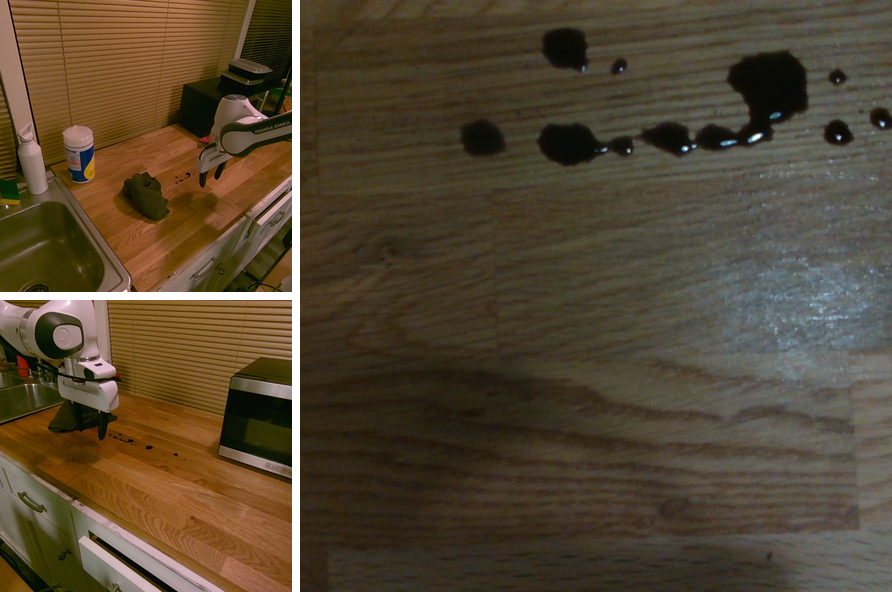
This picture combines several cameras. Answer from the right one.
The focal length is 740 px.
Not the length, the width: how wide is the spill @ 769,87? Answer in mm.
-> 19 millimetres
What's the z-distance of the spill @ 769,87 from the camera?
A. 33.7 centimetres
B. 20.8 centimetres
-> B
